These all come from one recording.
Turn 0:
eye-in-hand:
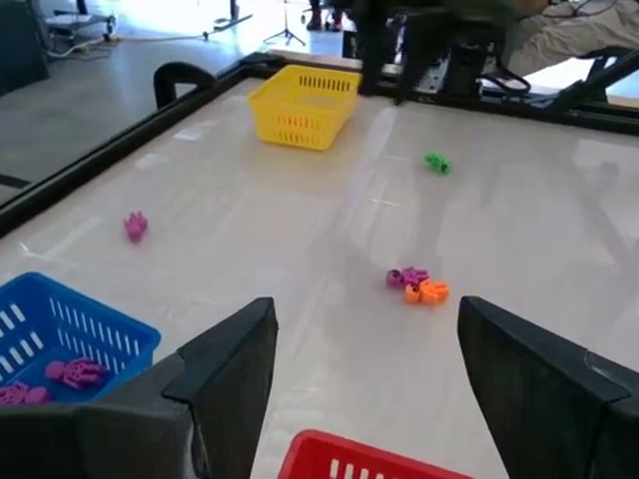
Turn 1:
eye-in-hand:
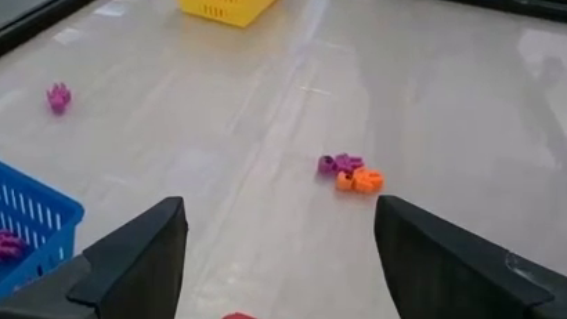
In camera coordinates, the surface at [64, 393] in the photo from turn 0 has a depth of twenty-eight centimetres.
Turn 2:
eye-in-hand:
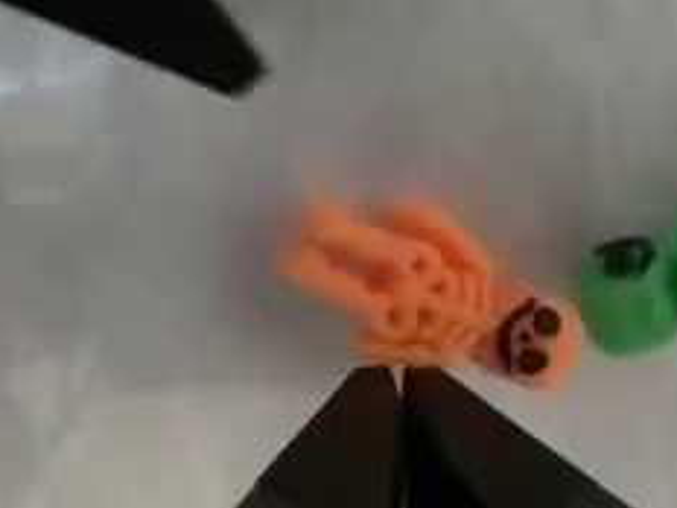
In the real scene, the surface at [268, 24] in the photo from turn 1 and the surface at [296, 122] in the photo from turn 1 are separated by twenty centimetres, point to point.
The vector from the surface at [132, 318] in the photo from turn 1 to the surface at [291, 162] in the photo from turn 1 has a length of thirty-one centimetres.
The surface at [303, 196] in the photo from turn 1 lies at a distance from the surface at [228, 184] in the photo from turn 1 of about six centimetres.
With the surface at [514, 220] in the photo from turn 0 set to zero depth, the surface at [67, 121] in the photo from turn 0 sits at one hundred ninety-two centimetres.
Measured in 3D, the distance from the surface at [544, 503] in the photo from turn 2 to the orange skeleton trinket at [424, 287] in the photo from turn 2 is four centimetres.
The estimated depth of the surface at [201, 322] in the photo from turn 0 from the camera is thirty-three centimetres.
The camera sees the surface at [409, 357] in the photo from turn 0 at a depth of thirty-one centimetres.
